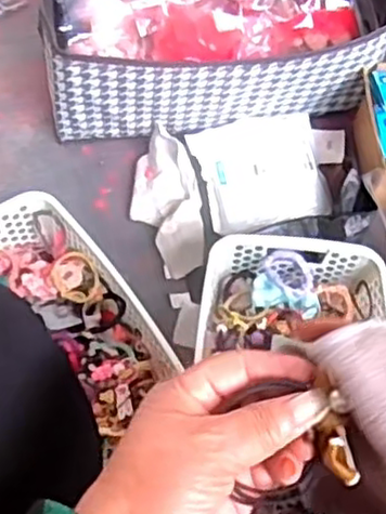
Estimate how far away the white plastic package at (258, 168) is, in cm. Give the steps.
Edges: (187, 150), (309, 117)
Real size ≈ 15.8 cm
Size in the image = √((309 − 187)² + (150 − 117)²) = 126 px
Focal length ≈ 730 px
Depth = focal length × real size ÷ size in the image = 730 × 15.8 ÷ 126 = 91.5 cm
